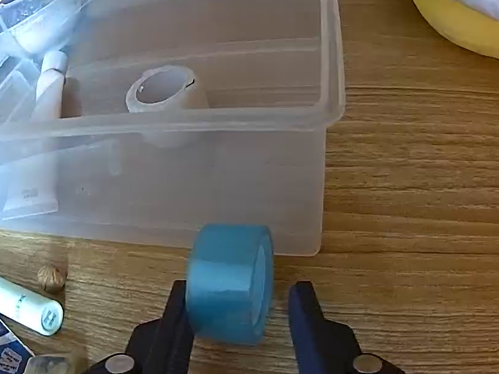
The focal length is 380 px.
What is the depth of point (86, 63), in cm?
26.2
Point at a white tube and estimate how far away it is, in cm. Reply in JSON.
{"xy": [31, 309], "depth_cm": 13.1}
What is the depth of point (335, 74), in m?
0.08
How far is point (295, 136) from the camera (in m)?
0.08
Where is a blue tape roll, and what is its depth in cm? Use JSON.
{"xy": [230, 263], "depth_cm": 10.5}
